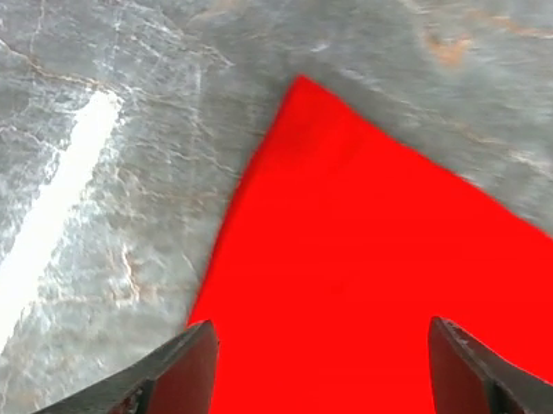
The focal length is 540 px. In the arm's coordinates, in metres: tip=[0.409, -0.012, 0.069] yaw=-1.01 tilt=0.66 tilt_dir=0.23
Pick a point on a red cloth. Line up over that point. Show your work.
Red cloth: pixel (353, 240)
Where the gripper would land: (283, 276)
Error right in the picture ≈ 0.027 m
Error up in the picture ≈ 0.013 m
Picture right, in the arm's axes = (cos(yaw), sin(yaw)) = (cos(-1.01), sin(-1.01)) = (0.532, -0.847)
Picture up, in the arm's axes = (-sin(yaw), cos(yaw)) = (0.847, 0.532)
Move = error right * picture right + error up * picture up = 0.027 * (0.532, -0.847) + 0.013 * (0.847, 0.532) = (0.025, -0.016) m
Target = tip + move = (0.409, -0.012) + (0.025, -0.016) = (0.434, -0.028) m
Distance to move = sqrt(0.025^2 + (-0.016)^2) = 0.030 m
Lined up before the move (within 0.02 m)? 0.030 >= 0.02, so no
